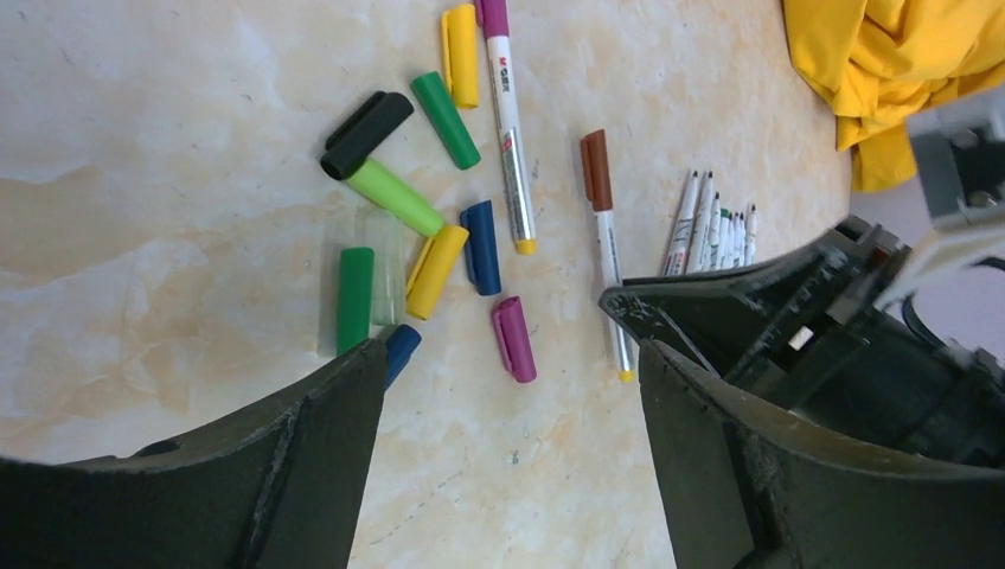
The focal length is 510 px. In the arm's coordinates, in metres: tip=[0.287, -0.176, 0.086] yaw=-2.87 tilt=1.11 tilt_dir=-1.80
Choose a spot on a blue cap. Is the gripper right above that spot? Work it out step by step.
Blue cap: at (475, 216)
Spot straight below the gripper: (380, 336)
Error right in the image ≈ 0.040 m
Error up in the image ≈ 0.051 m
Image right, in the arm's axes = (cos(yaw), sin(yaw)) = (cos(-2.87), sin(-2.87)) = (-0.963, -0.268)
Image up, in the arm's axes = (-sin(yaw), cos(yaw)) = (0.268, -0.963)
Move = error right * image right + error up * image up = 0.040 * (-0.963, -0.268) + 0.051 * (0.268, -0.963) = (-0.025, -0.060) m
Goal = tip + move = (0.287, -0.176) + (-0.025, -0.060) = (0.262, -0.236) m
Length of the move = sqrt((-0.025)^2 + (-0.060)^2) = 0.065 m
Lined up (within 0.02 m)? 0.065 >= 0.02, so no
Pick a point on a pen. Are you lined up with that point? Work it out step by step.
Pen: at (507, 121)
Spot straight below the gripper: (380, 336)
Error right in the image ≈ 0.058 m
Error up in the image ≈ 0.098 m
Image right, in the arm's axes = (cos(yaw), sin(yaw)) = (cos(-2.87), sin(-2.87)) = (-0.963, -0.268)
Image up, in the arm's axes = (-sin(yaw), cos(yaw)) = (0.268, -0.963)
Move = error right * image right + error up * image up = 0.058 * (-0.963, -0.268) + 0.098 * (0.268, -0.963) = (-0.030, -0.110) m
Goal = tip + move = (0.287, -0.176) + (-0.030, -0.110) = (0.257, -0.286) m
Length of the move = sqrt((-0.030)^2 + (-0.110)^2) = 0.114 m
Lined up (within 0.02 m)? 0.114 >= 0.02, so no
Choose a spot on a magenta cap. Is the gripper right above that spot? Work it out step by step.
Magenta cap: at (507, 313)
Spot straight below the gripper: (380, 336)
Error right in the image ≈ 0.061 m
Error up in the image ≈ 0.009 m
Image right, in the arm's axes = (cos(yaw), sin(yaw)) = (cos(-2.87), sin(-2.87)) = (-0.963, -0.268)
Image up, in the arm's axes = (-sin(yaw), cos(yaw)) = (0.268, -0.963)
Move = error right * image right + error up * image up = 0.061 * (-0.963, -0.268) + 0.009 * (0.268, -0.963) = (-0.056, -0.025) m
Goal = tip + move = (0.287, -0.176) + (-0.056, -0.025) = (0.231, -0.201) m
Length of the move = sqrt((-0.056)^2 + (-0.025)^2) = 0.061 m
Lined up (within 0.02 m)? 0.061 >= 0.02, so no
